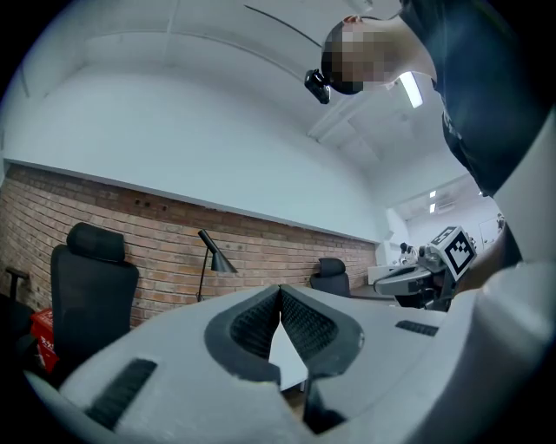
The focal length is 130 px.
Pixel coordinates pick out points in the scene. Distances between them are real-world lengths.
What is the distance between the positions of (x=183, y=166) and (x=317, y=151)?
1.654 m

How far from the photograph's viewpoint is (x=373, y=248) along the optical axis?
217.6cm

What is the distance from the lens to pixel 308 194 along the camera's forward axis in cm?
125.8

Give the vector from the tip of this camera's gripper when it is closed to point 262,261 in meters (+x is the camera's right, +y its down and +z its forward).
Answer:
(-0.122, 0.244, 0.837)

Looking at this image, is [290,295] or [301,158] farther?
[301,158]

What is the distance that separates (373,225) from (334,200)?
4.201 ft

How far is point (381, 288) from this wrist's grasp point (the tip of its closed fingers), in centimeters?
20.9

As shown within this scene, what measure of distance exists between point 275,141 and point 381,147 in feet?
7.960

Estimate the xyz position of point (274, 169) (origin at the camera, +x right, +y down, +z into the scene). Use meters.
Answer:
(-0.028, -0.463, 1.111)

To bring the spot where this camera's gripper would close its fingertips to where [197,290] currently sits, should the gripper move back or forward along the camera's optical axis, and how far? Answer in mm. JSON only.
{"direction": "forward", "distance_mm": 544}

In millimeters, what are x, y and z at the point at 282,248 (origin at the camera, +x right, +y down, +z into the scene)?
(39, 225, 1078)

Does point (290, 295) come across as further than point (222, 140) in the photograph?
No

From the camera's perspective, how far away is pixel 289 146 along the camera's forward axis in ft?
4.421

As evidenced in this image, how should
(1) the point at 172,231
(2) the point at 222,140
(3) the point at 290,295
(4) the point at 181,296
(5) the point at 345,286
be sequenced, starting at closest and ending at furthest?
(3) the point at 290,295 < (4) the point at 181,296 < (1) the point at 172,231 < (2) the point at 222,140 < (5) the point at 345,286

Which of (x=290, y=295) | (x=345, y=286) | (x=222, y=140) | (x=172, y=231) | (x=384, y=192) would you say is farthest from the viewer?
(x=384, y=192)

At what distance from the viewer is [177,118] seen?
72.5 cm

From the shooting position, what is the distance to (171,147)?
666 mm

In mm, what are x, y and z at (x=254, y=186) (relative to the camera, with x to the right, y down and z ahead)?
(-176, -256, 935)

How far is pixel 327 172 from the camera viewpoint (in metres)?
1.648

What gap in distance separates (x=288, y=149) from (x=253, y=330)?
152.5 centimetres

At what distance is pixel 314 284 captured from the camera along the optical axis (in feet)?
3.394

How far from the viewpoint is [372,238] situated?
1.881 m

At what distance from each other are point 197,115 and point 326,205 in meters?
1.511

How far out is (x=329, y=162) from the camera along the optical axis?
178.5 centimetres

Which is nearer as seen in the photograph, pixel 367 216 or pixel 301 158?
pixel 301 158

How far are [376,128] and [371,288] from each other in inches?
103.45

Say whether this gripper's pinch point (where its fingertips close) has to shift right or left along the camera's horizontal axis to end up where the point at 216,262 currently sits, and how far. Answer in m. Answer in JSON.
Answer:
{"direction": "left", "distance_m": 0.332}
